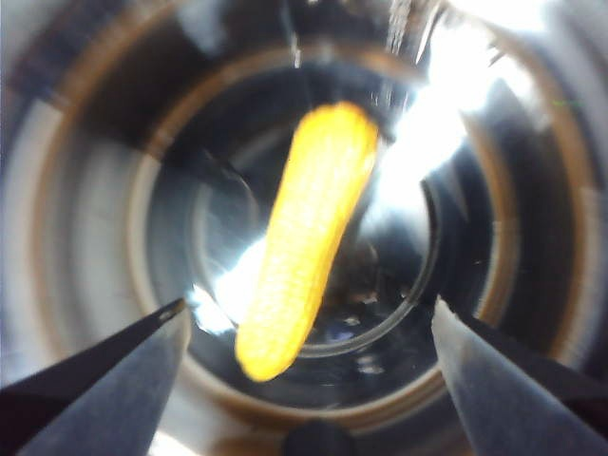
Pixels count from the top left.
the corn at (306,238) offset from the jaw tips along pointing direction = 53 mm
